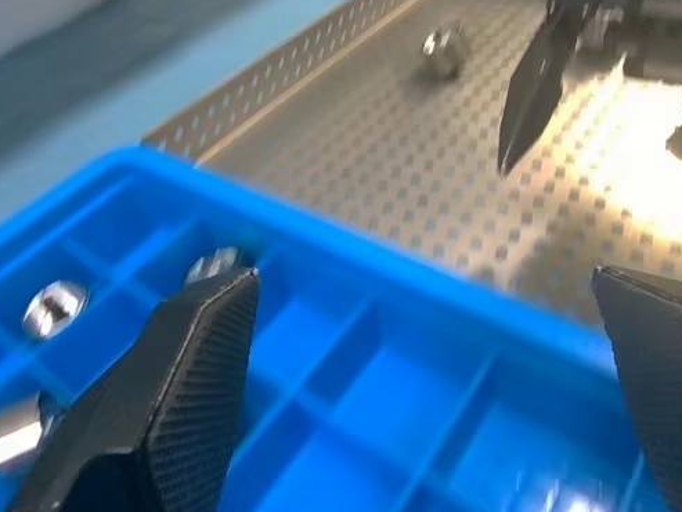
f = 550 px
the surface at 477,217 or the roller seen at 443,51 nearer to camera

The surface at 477,217.

Tell me how far into the scene the surface at 14,461 sits, measured from the camera. A rough figure will do. Say it as you would aloud.

Two hundred nineteen millimetres.

The surface at 53,251 — depth? A rough figure will do. Say it as you would aloud.

Two hundred eighty-one millimetres.

Which has the larger distance to the camera, the surface at 422,501 or the surface at 305,313?

The surface at 305,313.

How far is the surface at 296,296 from where the picture was taken? A rough figure will do. Say it as you would aloud.

Two hundred seventy-one millimetres.

What distance separates the surface at 197,197 from the camera? A rough figure will do. Say it as you would aloud.

Two hundred seventy-six millimetres.

Please compute the straight-line distance between the surface at 477,217 and the roller seen at 443,51. A rough figure will do. Say it as you would aloud.

One hundred fifty-nine millimetres.

